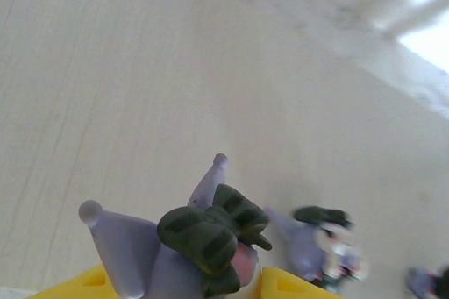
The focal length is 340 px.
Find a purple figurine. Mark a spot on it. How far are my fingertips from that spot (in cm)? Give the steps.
Where the fingertips would meet: at (194, 287), depth ≈ 9.5 cm
Purple figurine: at (325, 259), depth ≈ 17.1 cm
Forward = object depth − fingertip depth = 17.1 − 9.5 = 7.6 cm
Right of the fingertips ≈ 6.6 cm
Down from the fingertips ≈ 0.9 cm
Straight-line distance = √(forward² + right² + down²) = √(7.6² + 6.6² + 0.9²) = 10.1 cm
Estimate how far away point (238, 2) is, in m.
0.225
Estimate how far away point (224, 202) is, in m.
0.083
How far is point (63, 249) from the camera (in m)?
0.146
